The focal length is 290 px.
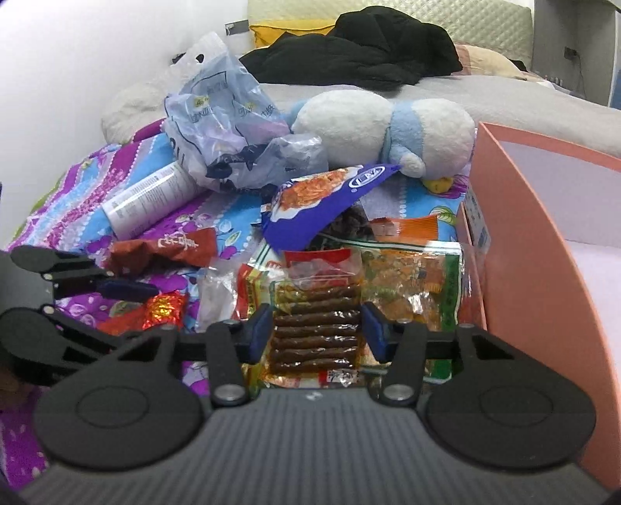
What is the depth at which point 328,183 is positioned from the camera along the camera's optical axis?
23.2 cm

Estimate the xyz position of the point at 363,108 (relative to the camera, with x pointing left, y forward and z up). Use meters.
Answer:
(-0.056, 0.299, 0.151)

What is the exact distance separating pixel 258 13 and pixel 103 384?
1965mm

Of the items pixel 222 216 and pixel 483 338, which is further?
pixel 222 216

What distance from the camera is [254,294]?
0.160 meters

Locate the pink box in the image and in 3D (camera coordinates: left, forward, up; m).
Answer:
[524,252], at (-0.110, 0.121, -0.006)

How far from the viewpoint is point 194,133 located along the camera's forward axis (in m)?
0.286

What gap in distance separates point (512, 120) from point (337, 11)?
1446 millimetres

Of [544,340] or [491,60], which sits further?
[491,60]

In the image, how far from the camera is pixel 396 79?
0.538 meters

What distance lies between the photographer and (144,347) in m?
0.074

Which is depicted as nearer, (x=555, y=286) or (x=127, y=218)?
(x=555, y=286)

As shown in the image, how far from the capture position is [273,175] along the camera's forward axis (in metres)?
0.301

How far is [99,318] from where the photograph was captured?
0.678 feet

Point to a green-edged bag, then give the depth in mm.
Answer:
[419,287], 171 mm

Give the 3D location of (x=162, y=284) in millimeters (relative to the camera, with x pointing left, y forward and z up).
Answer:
(144, 244, -40)

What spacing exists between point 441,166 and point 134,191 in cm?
35.9

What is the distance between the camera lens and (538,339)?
0.093m

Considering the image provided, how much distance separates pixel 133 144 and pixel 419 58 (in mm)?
724
